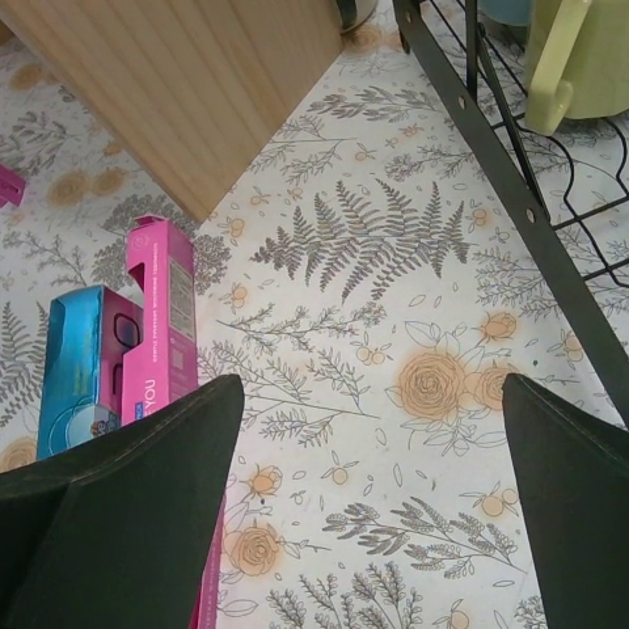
Would the cream mug be right of centre in a horizontally flipped copy of this image? Answer: No
If the cream mug is the target, is a leftward correction in the camera view the wrong move? Answer: Yes
After exchanging the two side halves of this picture, would the right half contain the teal carton near <93, 324>? Answer: Yes
